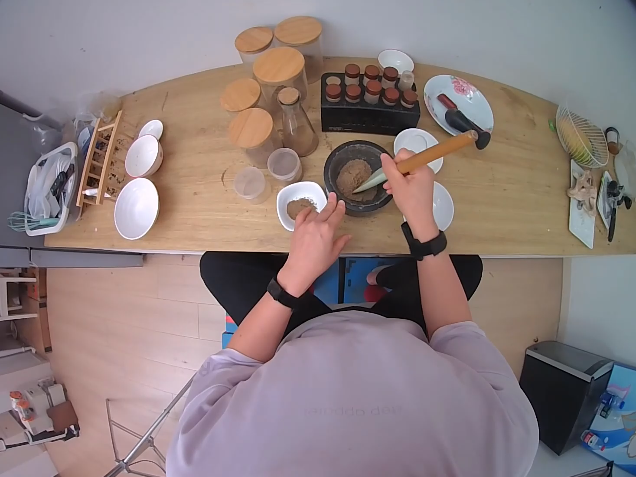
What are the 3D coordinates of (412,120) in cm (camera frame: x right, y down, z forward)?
(20.8, -25.4, 51.2)

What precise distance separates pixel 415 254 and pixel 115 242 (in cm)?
71.5

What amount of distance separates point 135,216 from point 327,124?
0.490 m

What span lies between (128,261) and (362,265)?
127.1 cm

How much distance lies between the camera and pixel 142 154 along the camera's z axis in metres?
0.564

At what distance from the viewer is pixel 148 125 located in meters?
0.578

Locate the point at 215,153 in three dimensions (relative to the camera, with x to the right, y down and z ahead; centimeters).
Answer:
(-24.6, -20.8, 58.9)

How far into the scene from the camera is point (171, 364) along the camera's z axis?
1272 millimetres

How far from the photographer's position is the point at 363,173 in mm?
511

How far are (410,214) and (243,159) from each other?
0.399m

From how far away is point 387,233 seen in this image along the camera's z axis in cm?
55.0

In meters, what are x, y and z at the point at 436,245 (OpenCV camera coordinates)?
(0.174, 0.009, 0.365)

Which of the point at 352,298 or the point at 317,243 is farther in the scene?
the point at 352,298

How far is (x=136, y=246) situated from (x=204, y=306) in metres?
0.842

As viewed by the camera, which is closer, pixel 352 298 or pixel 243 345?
pixel 243 345

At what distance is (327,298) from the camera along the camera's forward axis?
1.092 meters

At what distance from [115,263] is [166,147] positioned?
3.505ft

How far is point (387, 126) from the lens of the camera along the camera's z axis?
1.763 feet

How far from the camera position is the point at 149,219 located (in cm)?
50.7

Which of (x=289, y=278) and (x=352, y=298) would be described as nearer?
(x=289, y=278)

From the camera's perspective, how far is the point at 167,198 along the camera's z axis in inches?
22.69
